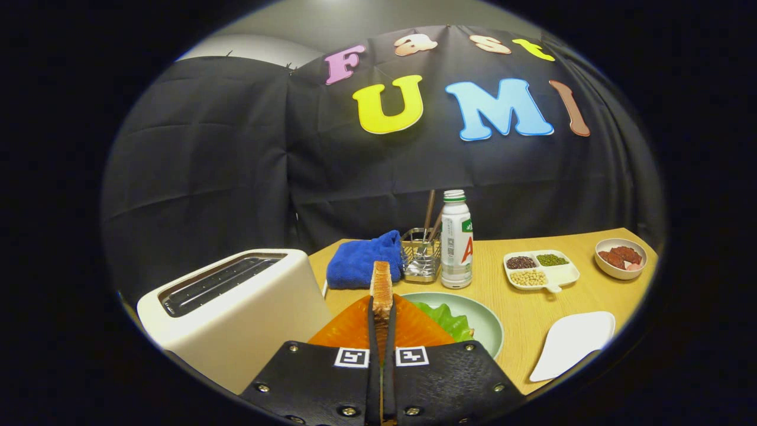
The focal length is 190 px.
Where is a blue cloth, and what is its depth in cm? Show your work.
Pixel: (360, 266)
Edges: (326, 274), (405, 253)
Size in the image = √((405 − 326)² + (274 − 253)²) = 82 px
Real size ≈ 17.4 cm
Distance from the camera = focal length × real size / size in the image = 190 × 17.4 / 82 = 40.3 cm
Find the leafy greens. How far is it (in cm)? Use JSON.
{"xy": [446, 319], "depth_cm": 21.3}
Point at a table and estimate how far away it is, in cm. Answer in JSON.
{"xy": [521, 290], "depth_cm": 26.8}
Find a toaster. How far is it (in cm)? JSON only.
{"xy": [236, 307], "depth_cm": 8.5}
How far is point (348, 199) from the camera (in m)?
0.84
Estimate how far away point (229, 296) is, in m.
0.09
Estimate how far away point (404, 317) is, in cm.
10.6
